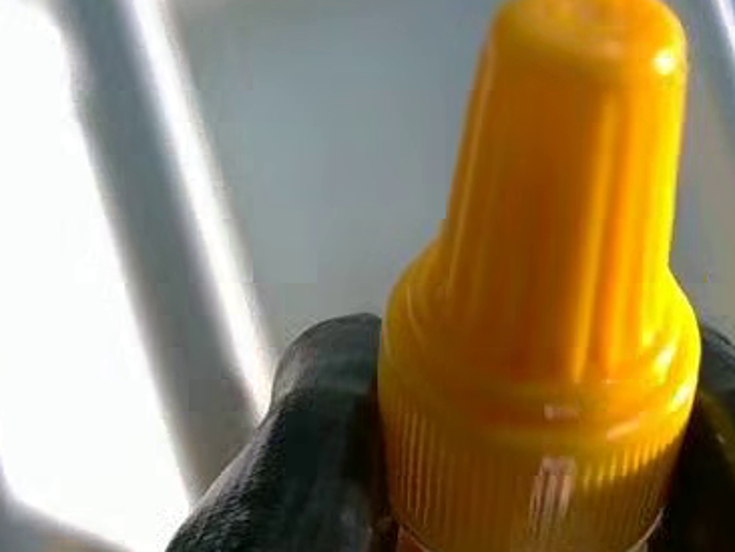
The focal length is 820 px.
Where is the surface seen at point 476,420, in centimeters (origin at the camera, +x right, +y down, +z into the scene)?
(0.9, 1.2, 6.3)

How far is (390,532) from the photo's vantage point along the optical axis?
0.073m

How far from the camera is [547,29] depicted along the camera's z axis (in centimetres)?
5.8

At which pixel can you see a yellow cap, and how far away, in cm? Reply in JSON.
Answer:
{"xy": [539, 276], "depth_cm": 5.8}

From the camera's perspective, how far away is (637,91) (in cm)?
5.6

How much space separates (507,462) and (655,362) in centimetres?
1.4

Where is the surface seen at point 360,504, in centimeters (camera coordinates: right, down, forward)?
(-0.1, 1.8, 6.3)

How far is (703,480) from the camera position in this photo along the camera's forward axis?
0.066 meters

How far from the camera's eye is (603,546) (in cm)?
6.9

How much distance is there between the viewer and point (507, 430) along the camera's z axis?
2.47 inches

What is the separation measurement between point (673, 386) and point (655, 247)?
0.041 feet

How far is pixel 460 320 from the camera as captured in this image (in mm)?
62

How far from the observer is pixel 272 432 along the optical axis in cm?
6.8
